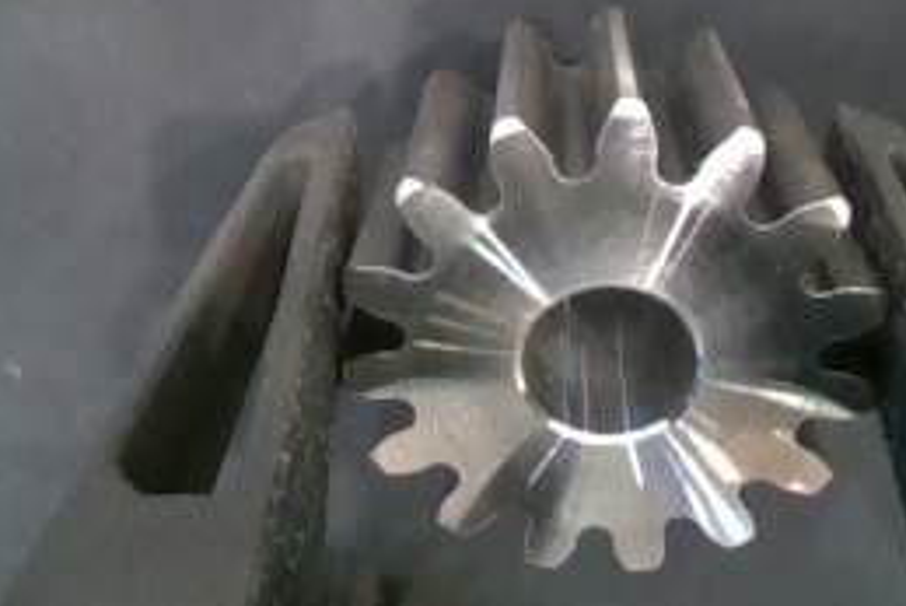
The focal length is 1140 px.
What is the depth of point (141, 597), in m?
0.069
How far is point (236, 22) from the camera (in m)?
0.141
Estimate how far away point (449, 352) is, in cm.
10.4
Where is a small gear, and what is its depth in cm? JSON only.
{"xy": [613, 267], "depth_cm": 10.1}
